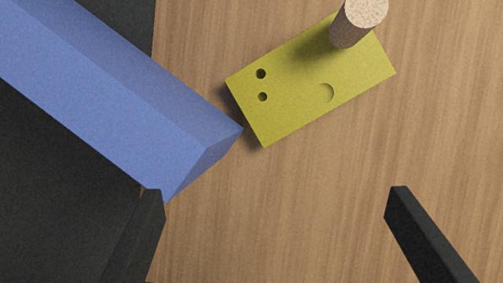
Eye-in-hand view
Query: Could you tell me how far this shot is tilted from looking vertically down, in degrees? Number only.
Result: 8
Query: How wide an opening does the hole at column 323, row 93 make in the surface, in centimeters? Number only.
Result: 1.7
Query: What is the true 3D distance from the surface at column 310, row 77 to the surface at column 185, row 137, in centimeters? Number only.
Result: 15.2
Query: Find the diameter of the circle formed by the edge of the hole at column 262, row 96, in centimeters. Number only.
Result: 0.8
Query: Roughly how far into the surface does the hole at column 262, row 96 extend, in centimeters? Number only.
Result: 0.9
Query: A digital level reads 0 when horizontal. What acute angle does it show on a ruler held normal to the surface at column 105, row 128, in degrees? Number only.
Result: 90
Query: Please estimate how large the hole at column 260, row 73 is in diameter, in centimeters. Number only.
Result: 0.9
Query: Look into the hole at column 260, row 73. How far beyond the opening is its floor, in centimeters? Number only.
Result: 1.4
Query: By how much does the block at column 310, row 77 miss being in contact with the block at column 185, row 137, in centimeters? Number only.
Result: 0.8
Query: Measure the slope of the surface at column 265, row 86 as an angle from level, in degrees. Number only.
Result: 0
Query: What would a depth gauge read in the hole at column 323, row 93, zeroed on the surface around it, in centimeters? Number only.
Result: 0.4
